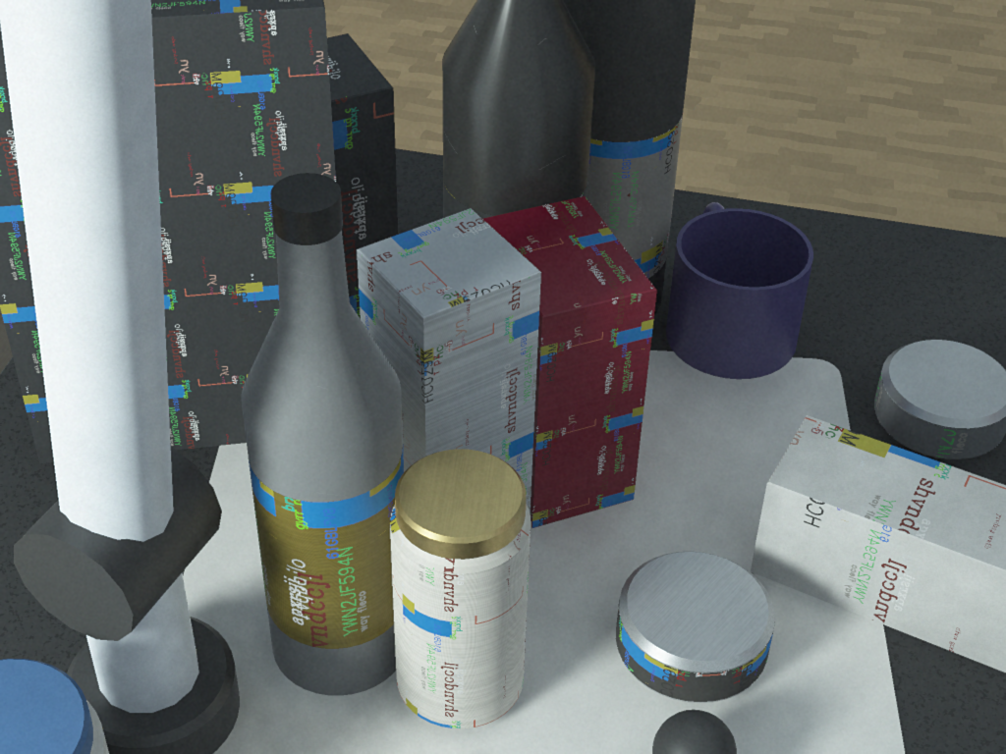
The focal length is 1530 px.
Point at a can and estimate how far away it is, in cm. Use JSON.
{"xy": [695, 626], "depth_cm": 82.0}
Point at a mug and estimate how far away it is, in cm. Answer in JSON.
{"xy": [733, 314], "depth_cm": 99.0}
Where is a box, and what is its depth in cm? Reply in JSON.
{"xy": [584, 357], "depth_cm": 84.2}
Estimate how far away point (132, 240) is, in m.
0.574
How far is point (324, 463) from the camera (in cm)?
70.9
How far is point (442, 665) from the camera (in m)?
0.769
